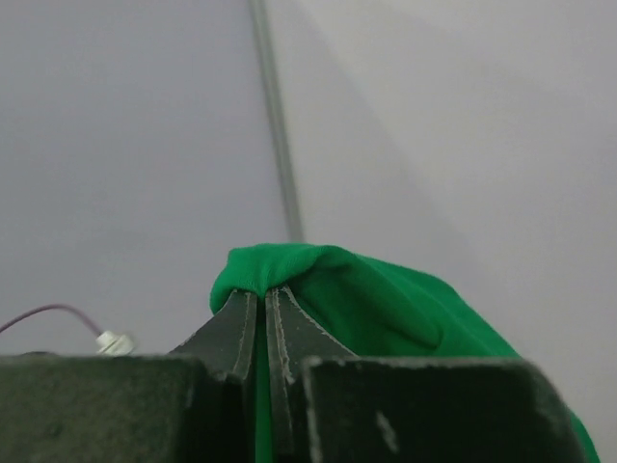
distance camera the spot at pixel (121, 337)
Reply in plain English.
The camera is separated from the spot at pixel (121, 337) by 52.3 cm.
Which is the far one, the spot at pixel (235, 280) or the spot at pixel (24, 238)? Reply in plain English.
Between the spot at pixel (235, 280) and the spot at pixel (24, 238), the one lying at greater depth is the spot at pixel (24, 238).
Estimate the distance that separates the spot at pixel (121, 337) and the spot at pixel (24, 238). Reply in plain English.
Between the spot at pixel (121, 337) and the spot at pixel (24, 238), the distance is 35.2 cm.
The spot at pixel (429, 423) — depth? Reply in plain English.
From where the picture was taken, the spot at pixel (429, 423) is about 3.2 cm away.
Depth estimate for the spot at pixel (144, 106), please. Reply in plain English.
The spot at pixel (144, 106) has a depth from the camera of 79.4 cm.
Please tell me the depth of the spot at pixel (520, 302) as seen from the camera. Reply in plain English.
The distance between the camera and the spot at pixel (520, 302) comes out to 64.7 cm.
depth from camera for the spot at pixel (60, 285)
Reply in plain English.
Along the camera's viewing axis, the spot at pixel (60, 285) is 76.0 cm out.
